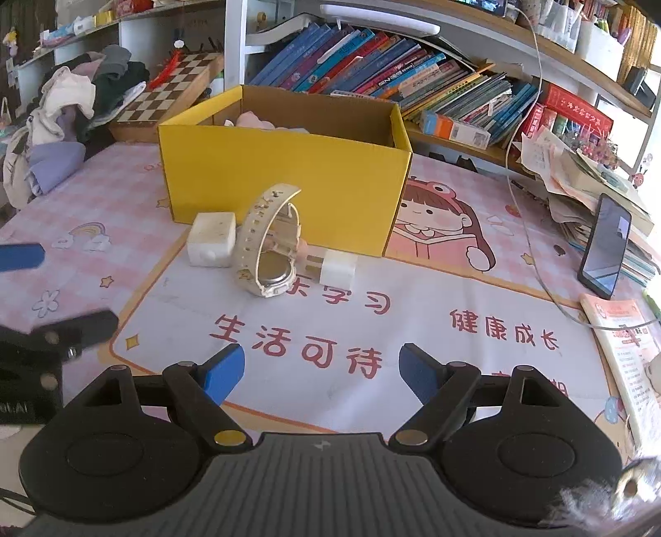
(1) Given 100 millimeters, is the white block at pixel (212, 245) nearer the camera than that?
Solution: No
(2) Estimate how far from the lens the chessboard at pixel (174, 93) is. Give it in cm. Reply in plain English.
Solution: Looking through the camera, the chessboard at pixel (174, 93) is about 49 centimeters away.
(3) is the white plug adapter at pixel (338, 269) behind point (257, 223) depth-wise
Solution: Yes
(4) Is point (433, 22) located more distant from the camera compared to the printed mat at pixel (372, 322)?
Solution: Yes
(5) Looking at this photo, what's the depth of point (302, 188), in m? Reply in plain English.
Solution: From where the picture was taken, point (302, 188) is about 0.27 meters away.
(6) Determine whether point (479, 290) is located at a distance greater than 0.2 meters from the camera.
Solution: Yes
